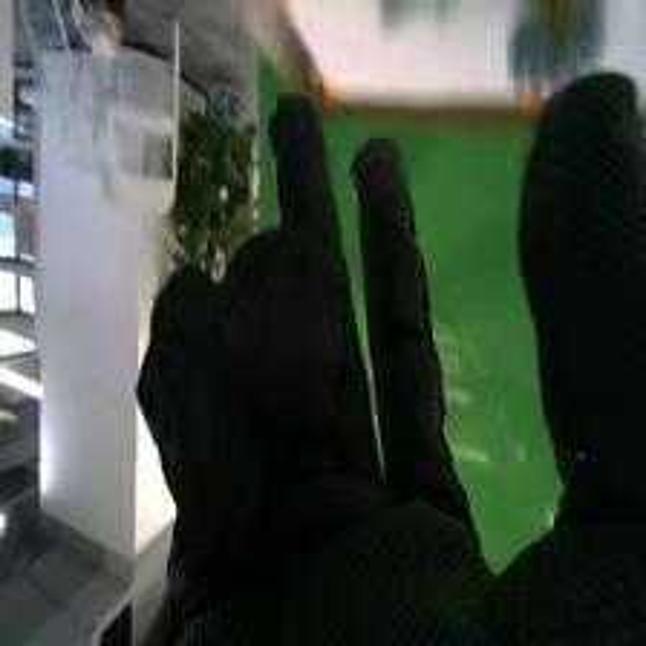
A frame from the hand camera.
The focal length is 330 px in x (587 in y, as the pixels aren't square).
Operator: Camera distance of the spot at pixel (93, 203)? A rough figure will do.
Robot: 2.4 metres
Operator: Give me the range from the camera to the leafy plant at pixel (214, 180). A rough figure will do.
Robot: 2.6 metres
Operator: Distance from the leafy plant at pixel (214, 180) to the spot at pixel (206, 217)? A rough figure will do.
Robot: 0.2 metres
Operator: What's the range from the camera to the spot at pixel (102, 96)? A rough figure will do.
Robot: 2.3 metres
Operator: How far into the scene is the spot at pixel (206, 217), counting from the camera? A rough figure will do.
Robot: 2.6 metres
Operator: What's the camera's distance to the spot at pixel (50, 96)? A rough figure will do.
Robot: 2.4 metres
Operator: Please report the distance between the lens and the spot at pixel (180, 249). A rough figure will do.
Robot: 2.7 metres
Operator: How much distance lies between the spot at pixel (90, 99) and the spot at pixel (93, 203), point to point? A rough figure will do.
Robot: 0.4 metres
